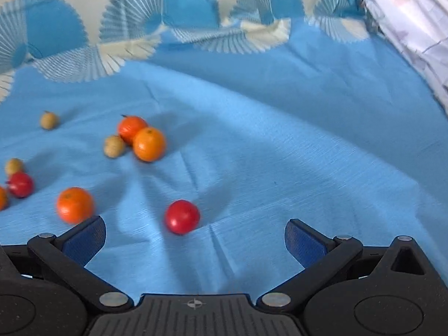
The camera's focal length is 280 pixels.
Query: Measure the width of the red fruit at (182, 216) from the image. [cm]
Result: Approx. 3.1 centimetres
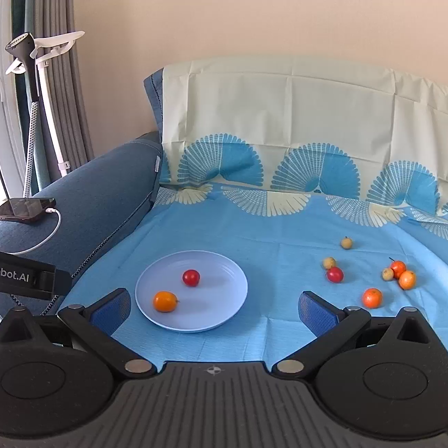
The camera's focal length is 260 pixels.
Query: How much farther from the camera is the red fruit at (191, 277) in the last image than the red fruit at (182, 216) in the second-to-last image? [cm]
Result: 22.4 centimetres
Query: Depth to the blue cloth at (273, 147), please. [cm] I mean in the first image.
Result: Approx. 31.7 centimetres
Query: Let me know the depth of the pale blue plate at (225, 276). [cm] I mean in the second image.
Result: Approx. 48.1 centimetres
